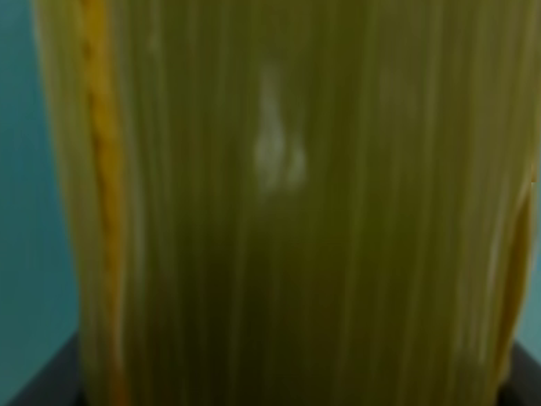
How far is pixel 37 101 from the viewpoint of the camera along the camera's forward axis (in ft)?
0.854

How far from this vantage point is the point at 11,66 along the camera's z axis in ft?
0.856

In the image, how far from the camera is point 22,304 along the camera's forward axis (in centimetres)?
25.8

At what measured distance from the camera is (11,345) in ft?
0.845

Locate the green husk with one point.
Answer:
[307, 147]

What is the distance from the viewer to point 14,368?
0.845 ft

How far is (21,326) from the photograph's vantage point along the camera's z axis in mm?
258
